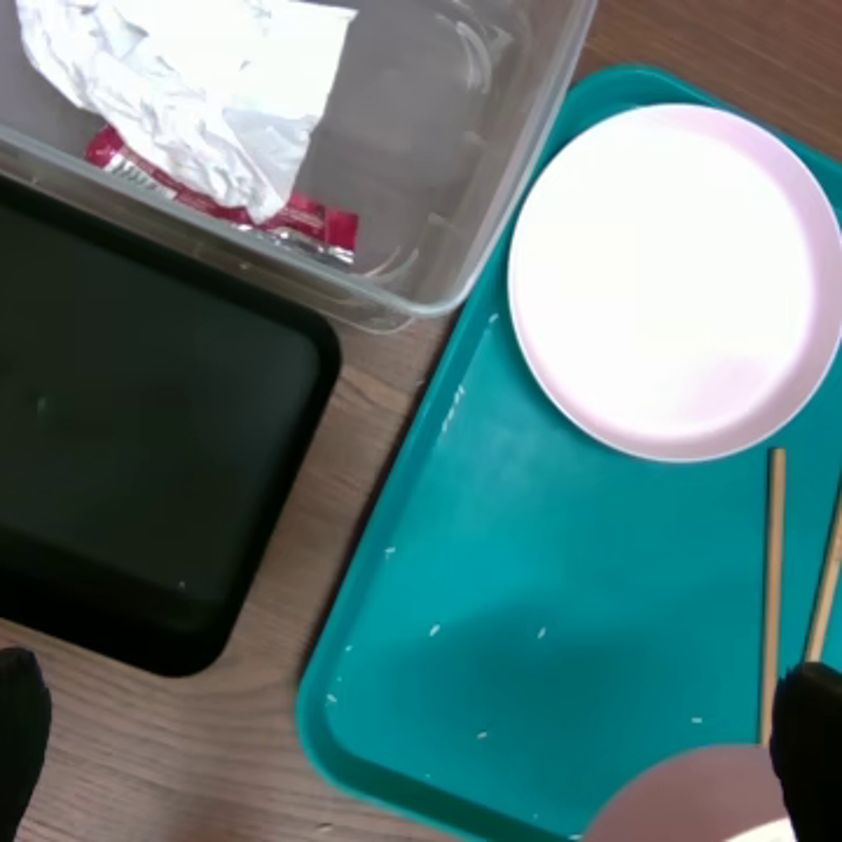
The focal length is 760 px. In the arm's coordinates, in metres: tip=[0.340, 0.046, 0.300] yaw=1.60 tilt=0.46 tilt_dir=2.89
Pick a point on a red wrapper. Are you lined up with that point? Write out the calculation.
Red wrapper: at (309, 225)
Spot straight below the gripper: (331, 480)
Error right in the image ≈ -0.012 m
Error up in the image ≈ 0.121 m
Image right, in the arm's axes = (cos(yaw), sin(yaw)) = (cos(1.60), sin(1.60)) = (-0.029, 1.000)
Image up, in the arm's axes = (-sin(yaw), cos(yaw)) = (-1.000, -0.029)
Move = error right × image right + error up × image up = -0.012 × (-0.029, 1.000) + 0.121 × (-1.000, -0.029) = (-0.121, -0.016) m
Goal = tip + move = (0.340, 0.046) + (-0.121, -0.016) = (0.219, 0.030) m
Length of the move = √((-0.121)² + (-0.016)²) = 0.122 m
Lined up (within 0.02 m)? 0.122 ≥ 0.02, so no
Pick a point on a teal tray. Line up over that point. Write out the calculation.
Teal tray: at (539, 653)
Spot straight below the gripper: (331, 480)
Error right in the image ≈ 0.113 m
Error up in the image ≈ -0.095 m
Image right, in the arm's axes = (cos(yaw), sin(yaw)) = (cos(1.60), sin(1.60)) = (-0.029, 1.000)
Image up, in the arm's axes = (-sin(yaw), cos(yaw)) = (-1.000, -0.029)
Move = error right × image right + error up × image up = 0.113 × (-0.029, 1.000) + (-0.095) × (-1.000, -0.029) = (0.092, 0.116) m
Goal = tip + move = (0.340, 0.046) + (0.092, 0.116) = (0.432, 0.162) m
Length of the move = √(0.092² + 0.116²) = 0.148 m
Lined up before moving (within 0.02 m)? 0.148 ≥ 0.02, so no
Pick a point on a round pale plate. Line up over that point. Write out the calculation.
Round pale plate: at (679, 260)
Spot straight below the gripper: (331, 480)
Error right in the image ≈ 0.188 m
Error up in the image ≈ 0.120 m
Image right, in the arm's axes = (cos(yaw), sin(yaw)) = (cos(1.60), sin(1.60)) = (-0.029, 1.000)
Image up, in the arm's axes = (-sin(yaw), cos(yaw)) = (-1.000, -0.029)
Move = error right × image right + error up × image up = 0.188 × (-0.029, 1.000) + 0.120 × (-1.000, -0.029) = (-0.125, 0.185) m
Goal = tip + move = (0.340, 0.046) + (-0.125, 0.185) = (0.215, 0.231) m
Length of the move = √((-0.125)² + 0.185²) = 0.223 m
Lined up before moving (within 0.02 m)? 0.223 ≥ 0.02, so no
